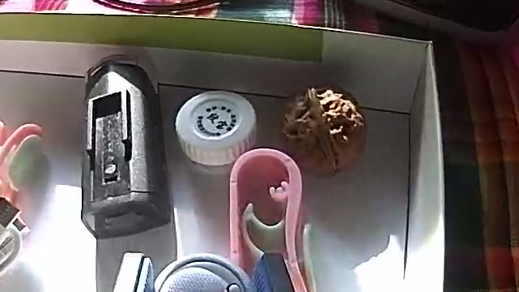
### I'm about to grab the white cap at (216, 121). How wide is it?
0.025 m

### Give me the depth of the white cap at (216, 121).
0.161 m

